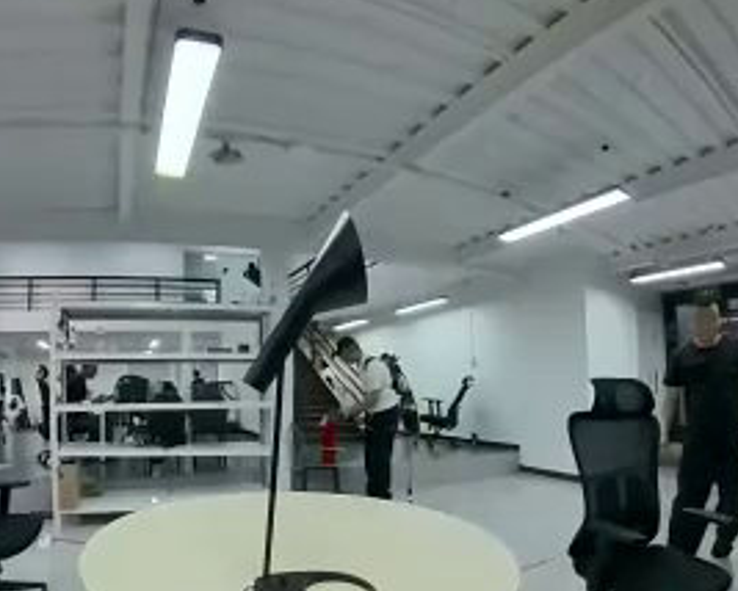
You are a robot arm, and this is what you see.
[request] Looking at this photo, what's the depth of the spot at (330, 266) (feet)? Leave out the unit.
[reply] 2.2
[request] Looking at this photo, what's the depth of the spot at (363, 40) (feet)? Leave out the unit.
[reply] 7.5
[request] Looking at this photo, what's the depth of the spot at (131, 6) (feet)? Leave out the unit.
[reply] 4.8
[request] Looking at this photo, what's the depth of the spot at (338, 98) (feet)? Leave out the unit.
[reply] 9.0
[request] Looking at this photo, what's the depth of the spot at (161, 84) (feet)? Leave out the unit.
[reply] 7.3
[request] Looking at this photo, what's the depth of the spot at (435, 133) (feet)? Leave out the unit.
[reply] 10.0
